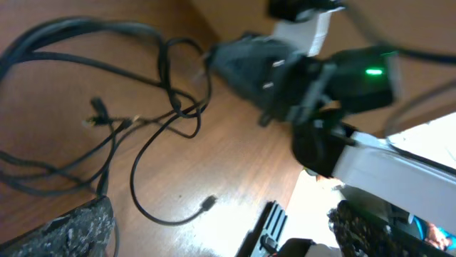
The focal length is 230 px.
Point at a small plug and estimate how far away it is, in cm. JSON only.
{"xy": [208, 203], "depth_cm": 50.8}
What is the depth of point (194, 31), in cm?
77.2
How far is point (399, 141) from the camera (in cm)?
223.0
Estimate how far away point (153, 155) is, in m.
0.48
